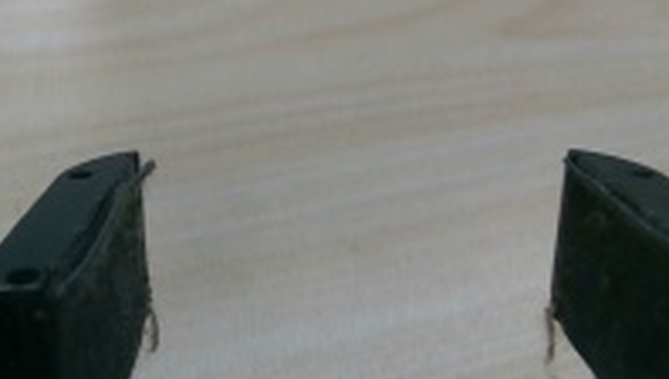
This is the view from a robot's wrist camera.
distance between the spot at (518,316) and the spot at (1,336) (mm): 123
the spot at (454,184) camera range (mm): 182
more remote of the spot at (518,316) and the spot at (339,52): spot at (339,52)
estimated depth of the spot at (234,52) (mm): 193
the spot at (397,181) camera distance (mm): 180
